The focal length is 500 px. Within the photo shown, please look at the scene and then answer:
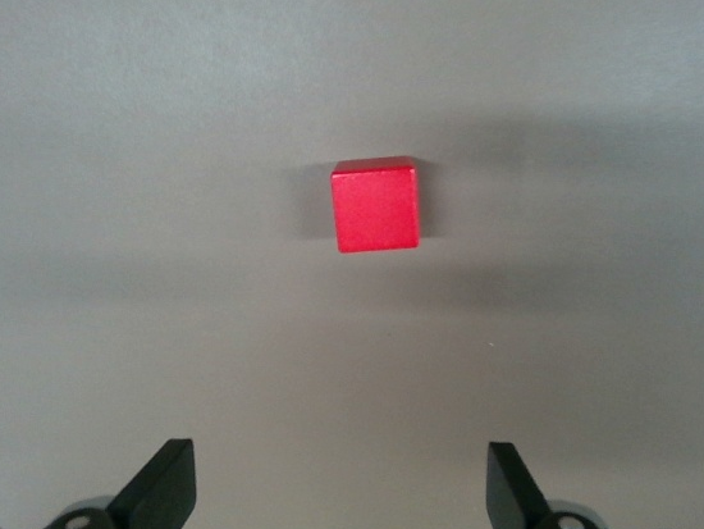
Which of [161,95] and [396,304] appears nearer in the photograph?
[161,95]

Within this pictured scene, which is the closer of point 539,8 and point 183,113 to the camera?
point 539,8

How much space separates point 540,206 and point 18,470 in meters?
0.491

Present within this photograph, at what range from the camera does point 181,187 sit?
348mm

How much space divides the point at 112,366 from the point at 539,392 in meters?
0.341

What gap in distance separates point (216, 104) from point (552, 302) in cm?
27.1

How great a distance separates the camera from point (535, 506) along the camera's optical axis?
0.368 feet

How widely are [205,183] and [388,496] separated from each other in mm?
301

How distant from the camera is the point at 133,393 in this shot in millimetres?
406

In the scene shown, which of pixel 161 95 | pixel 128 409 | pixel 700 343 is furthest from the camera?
pixel 128 409

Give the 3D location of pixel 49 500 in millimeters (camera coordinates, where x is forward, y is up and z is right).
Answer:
(451, -215, -276)

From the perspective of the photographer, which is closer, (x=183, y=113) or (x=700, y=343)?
(x=183, y=113)

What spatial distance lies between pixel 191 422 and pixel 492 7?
0.377 m

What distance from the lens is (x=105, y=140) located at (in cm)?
34.1

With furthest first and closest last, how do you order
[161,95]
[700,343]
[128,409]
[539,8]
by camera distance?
[128,409], [700,343], [161,95], [539,8]

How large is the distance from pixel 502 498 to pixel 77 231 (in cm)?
34.5

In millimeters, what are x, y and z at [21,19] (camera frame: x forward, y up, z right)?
(321, 151, -205)

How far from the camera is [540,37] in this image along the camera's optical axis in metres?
0.302

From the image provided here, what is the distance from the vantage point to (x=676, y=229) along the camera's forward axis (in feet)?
1.096

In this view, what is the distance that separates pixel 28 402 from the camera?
416 mm

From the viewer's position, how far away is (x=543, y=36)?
302mm

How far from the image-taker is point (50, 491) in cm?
44.7

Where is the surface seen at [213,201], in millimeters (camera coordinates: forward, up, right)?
(350, 43, -96)
